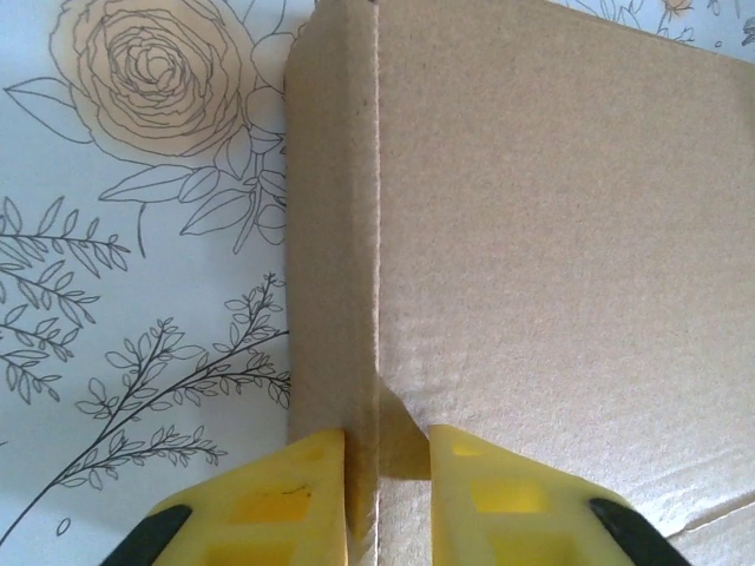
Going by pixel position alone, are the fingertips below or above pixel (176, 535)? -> Above.
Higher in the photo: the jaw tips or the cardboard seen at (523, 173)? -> The cardboard seen at (523, 173).
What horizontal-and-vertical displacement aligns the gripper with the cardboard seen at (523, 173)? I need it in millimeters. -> right 38, then up 43
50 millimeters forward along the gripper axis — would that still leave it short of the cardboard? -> Yes.
